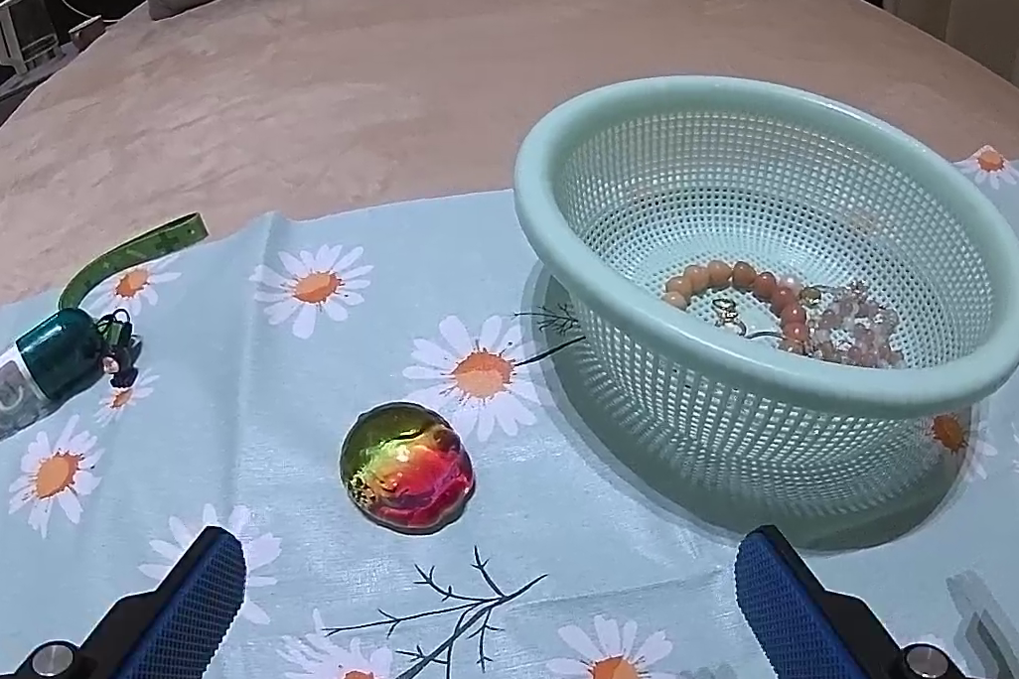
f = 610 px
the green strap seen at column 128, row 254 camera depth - 31.6 centimetres.
